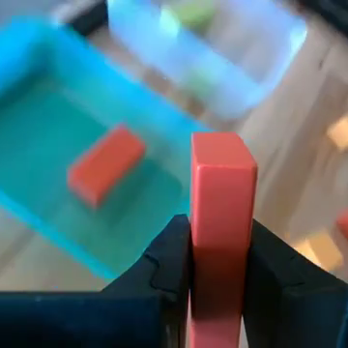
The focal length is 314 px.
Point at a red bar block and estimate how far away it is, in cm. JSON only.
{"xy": [222, 193], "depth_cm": 7.5}
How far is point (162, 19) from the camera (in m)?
0.272
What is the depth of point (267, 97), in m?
0.370
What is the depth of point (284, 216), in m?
0.310
